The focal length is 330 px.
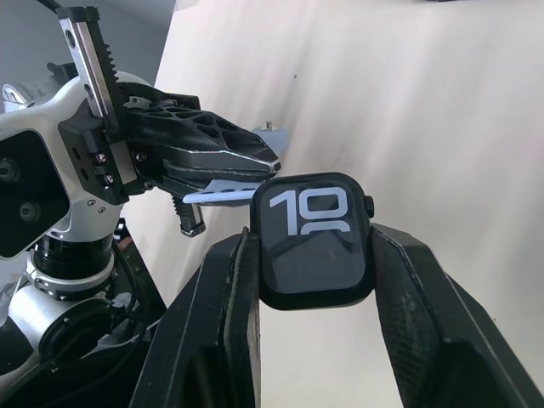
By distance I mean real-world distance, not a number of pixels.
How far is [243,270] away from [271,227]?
0.03m

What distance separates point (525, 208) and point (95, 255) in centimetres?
27.5

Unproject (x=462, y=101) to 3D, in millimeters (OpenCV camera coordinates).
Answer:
(89, -47, 156)

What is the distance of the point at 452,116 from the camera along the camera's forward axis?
0.16 meters

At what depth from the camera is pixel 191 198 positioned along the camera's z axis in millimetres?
123

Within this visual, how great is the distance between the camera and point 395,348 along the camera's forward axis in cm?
7.8

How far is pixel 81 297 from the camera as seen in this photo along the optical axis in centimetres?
27.2

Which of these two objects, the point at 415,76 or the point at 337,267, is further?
the point at 415,76

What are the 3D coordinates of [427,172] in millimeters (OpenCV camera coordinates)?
(76, -15, 164)

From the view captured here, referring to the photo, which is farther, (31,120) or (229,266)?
(31,120)

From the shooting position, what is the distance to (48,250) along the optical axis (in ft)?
0.82

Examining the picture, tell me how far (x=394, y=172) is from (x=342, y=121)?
2.18 inches

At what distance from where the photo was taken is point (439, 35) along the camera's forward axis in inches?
6.73

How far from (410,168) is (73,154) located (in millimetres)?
158

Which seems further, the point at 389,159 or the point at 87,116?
the point at 389,159

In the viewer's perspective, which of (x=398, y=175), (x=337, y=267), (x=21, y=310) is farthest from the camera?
(x=21, y=310)

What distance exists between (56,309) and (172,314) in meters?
0.26

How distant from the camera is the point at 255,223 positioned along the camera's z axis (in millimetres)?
100

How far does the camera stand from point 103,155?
139 mm

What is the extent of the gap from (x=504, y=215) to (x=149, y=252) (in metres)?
0.41

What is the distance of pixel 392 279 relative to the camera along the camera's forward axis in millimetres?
79

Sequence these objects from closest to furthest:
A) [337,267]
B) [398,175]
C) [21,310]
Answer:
[337,267], [398,175], [21,310]

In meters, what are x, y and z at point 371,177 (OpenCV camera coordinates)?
(0.056, -0.014, 0.191)
